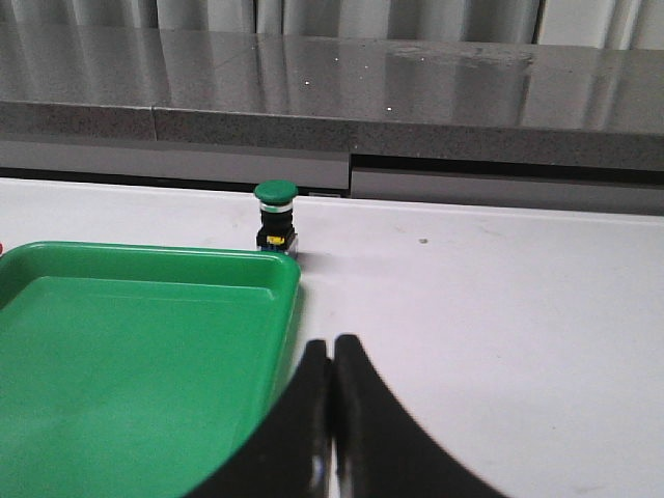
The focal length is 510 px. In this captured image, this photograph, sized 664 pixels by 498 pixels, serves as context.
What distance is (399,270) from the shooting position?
0.473m

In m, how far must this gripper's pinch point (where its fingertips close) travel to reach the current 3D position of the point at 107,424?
0.254

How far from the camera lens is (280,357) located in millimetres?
339

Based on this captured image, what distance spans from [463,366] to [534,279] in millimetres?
145

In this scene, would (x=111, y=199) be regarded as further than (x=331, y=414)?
Yes

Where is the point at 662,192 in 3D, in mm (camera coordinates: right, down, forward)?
(371, -50, 573)

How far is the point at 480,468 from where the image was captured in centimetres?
29.5

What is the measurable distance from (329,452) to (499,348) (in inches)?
13.15

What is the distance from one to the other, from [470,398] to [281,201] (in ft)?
0.698

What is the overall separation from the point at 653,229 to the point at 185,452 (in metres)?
0.519

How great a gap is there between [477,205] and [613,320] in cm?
22.2

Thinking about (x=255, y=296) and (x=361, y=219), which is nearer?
(x=255, y=296)

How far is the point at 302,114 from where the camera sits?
57.0cm

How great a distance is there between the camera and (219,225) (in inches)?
21.37

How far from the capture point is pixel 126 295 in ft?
1.409

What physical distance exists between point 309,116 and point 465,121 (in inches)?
6.66

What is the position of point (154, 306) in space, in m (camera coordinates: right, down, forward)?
(-0.142, 0.056, 0.416)

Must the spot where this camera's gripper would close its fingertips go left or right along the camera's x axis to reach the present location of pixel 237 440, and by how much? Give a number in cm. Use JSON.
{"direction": "left", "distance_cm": 5.6}

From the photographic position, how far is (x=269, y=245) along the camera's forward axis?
45.1cm

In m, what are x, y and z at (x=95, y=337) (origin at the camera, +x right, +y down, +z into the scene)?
(-0.173, 0.075, 0.382)

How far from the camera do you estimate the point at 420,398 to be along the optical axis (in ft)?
1.113

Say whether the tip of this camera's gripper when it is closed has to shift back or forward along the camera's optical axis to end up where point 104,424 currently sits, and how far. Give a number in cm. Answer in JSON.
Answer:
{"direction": "forward", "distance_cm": 19.7}

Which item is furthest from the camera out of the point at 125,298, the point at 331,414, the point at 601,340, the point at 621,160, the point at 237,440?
the point at 621,160

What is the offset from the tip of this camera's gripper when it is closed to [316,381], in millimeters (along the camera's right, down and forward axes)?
(-5, -6, -25)

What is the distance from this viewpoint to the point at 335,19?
3.697 ft

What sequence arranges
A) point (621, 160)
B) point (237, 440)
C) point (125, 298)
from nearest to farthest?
point (237, 440)
point (125, 298)
point (621, 160)
